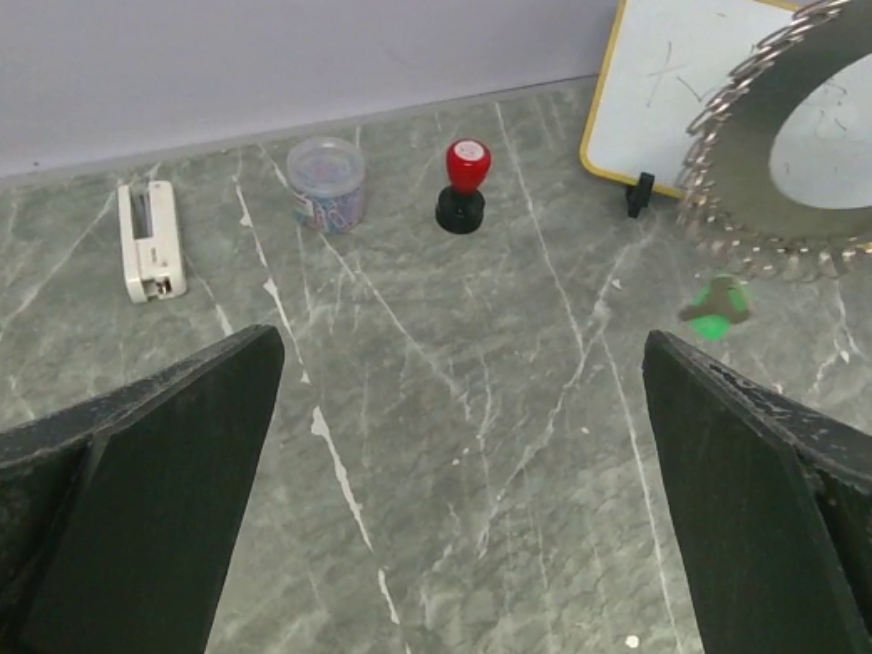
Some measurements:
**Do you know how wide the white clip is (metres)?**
0.037

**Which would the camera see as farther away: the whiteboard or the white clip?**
whiteboard

